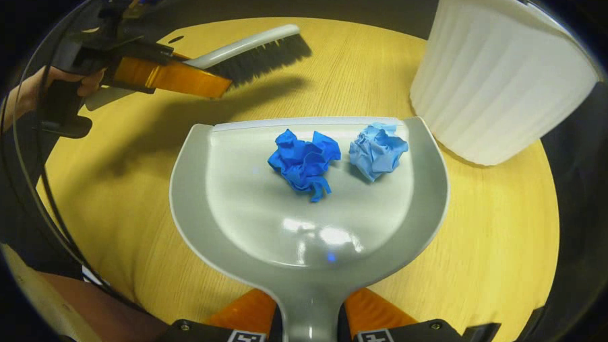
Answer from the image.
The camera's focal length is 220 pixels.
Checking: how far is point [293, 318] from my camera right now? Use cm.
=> roughly 9.1 cm
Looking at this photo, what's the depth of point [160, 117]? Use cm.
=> roughly 31.2 cm
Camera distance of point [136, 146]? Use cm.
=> roughly 28.7 cm
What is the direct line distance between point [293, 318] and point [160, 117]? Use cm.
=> roughly 38.9 cm
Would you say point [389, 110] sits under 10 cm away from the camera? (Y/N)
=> N
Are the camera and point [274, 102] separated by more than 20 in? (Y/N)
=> N
